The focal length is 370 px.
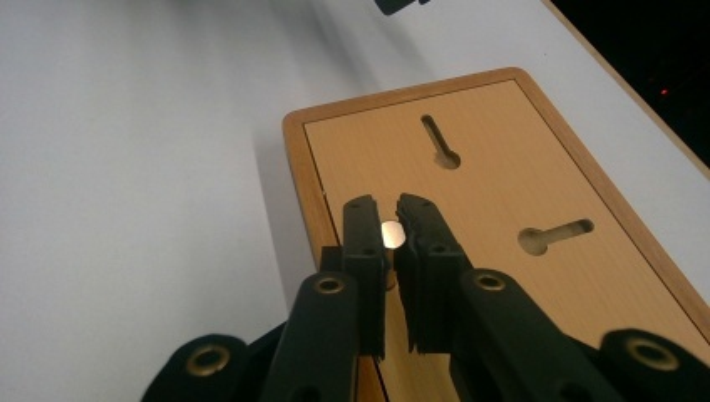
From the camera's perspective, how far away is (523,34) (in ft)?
1.226

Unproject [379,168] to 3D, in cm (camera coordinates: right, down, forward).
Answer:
(0.9, -1.2, 13.6)

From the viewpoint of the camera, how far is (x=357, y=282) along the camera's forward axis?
7.5 cm

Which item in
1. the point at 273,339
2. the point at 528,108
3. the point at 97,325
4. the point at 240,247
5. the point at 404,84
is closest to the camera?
the point at 273,339

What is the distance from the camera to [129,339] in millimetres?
109

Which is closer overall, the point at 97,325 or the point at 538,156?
the point at 97,325

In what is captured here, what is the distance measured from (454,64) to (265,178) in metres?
0.194

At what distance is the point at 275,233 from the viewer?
0.147m

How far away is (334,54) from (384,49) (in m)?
0.045

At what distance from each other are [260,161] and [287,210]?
27 millimetres

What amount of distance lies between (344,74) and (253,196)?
0.356 feet

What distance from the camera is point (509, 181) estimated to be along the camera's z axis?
0.134 meters

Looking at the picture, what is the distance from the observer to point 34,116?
0.440ft

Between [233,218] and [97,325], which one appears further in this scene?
[233,218]

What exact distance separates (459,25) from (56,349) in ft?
1.138

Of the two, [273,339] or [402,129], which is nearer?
[273,339]

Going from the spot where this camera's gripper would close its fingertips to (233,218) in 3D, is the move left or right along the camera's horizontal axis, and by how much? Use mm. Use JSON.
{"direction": "left", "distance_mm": 56}

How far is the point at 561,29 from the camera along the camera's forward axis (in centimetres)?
43.4

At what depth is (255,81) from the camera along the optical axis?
0.189 metres

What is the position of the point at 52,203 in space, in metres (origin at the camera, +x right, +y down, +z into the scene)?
(-0.101, 0.001, 0.121)

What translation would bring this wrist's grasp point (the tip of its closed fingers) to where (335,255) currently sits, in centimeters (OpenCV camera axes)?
(-1.3, 0.7, -2.4)

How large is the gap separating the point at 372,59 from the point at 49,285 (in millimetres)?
207

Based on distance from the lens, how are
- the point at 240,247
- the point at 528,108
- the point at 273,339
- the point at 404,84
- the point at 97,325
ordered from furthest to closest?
the point at 404,84, the point at 528,108, the point at 240,247, the point at 97,325, the point at 273,339

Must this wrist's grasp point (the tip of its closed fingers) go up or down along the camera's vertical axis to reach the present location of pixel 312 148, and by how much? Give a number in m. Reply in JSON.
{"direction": "up", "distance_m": 0.026}

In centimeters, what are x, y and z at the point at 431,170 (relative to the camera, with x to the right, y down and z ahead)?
(2.9, -1.2, 13.8)

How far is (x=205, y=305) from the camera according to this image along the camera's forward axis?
122 mm

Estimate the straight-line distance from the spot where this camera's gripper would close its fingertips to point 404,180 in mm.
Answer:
28
